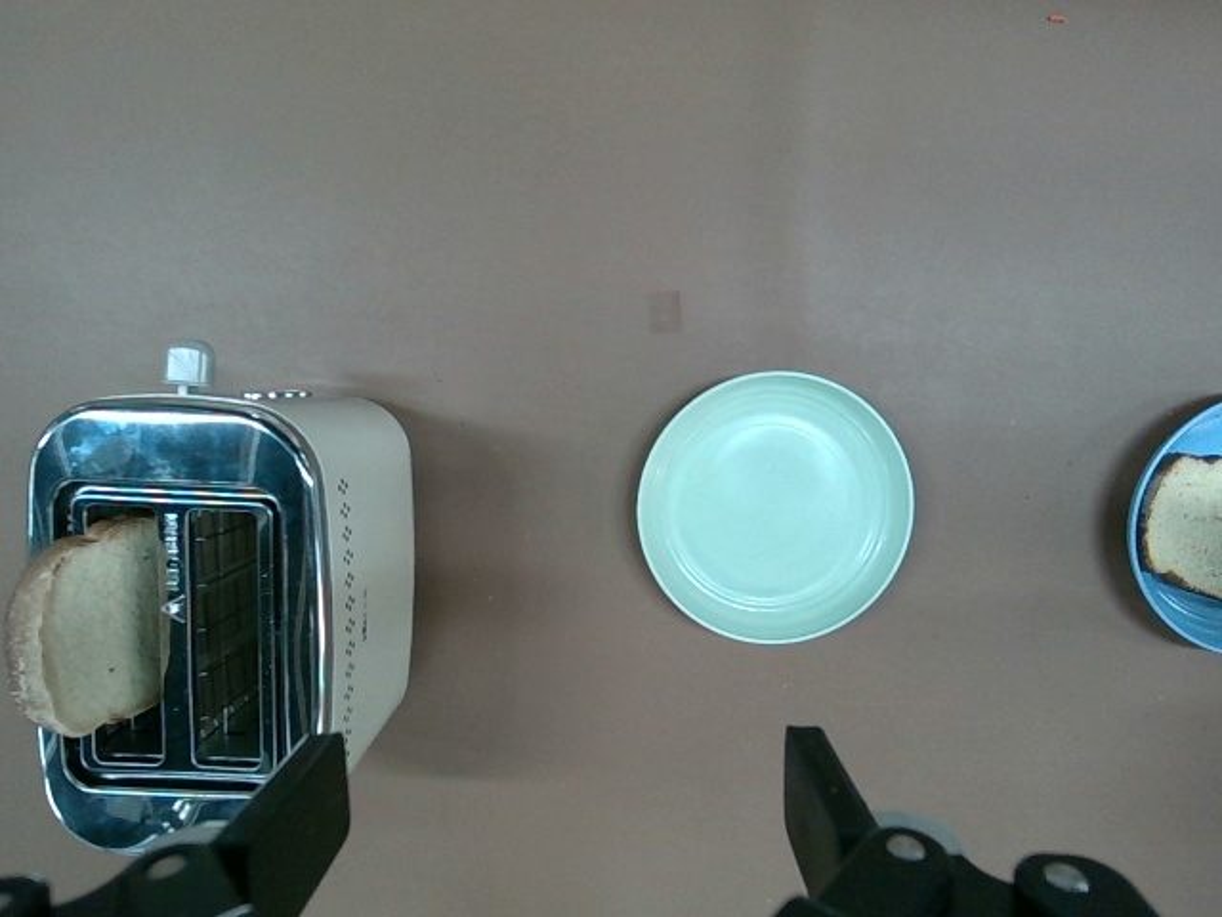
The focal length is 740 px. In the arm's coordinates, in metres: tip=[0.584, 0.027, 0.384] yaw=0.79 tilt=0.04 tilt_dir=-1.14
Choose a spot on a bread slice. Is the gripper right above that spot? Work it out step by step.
Bread slice: at (86, 621)
Going straight down, the gripper lands at: (611, 484)
Error right in the picture ≈ -0.250 m
Error up in the picture ≈ -0.033 m
Picture right, in the arm's axes = (cos(yaw), sin(yaw)) = (cos(0.79), sin(0.79)) = (0.704, 0.710)
Picture up, in the arm's axes = (-sin(yaw), cos(yaw)) = (-0.710, 0.704)
Move = error right × picture right + error up × picture up = -0.250 × (0.704, 0.710) + (-0.033) × (-0.710, 0.704) = (-0.153, -0.201) m
Goal = tip + move = (0.584, 0.027) + (-0.153, -0.201) = (0.431, -0.174) m
Length of the move = √((-0.153)² + (-0.201)²) = 0.253 m
Lined up (within 0.02 m)? 0.253 ≥ 0.02, so no
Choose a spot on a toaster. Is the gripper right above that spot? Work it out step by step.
Toaster: at (277, 491)
Going straight down, the gripper lands at: (611, 484)
Error right in the picture ≈ -0.163 m
Error up in the picture ≈ 0.026 m
Picture right, in the arm's axes = (cos(yaw), sin(yaw)) = (cos(0.79), sin(0.79)) = (0.704, 0.710)
Picture up, in the arm's axes = (-sin(yaw), cos(yaw)) = (-0.710, 0.704)
Move = error right × picture right + error up × picture up = -0.163 × (0.704, 0.710) + 0.026 × (-0.710, 0.704) = (-0.133, -0.097) m
Goal = tip + move = (0.584, 0.027) + (-0.133, -0.097) = (0.451, -0.070) m
Length of the move = √((-0.133)² + (-0.097)²) = 0.165 m
Lined up (within 0.02 m)? 0.165 ≥ 0.02, so no
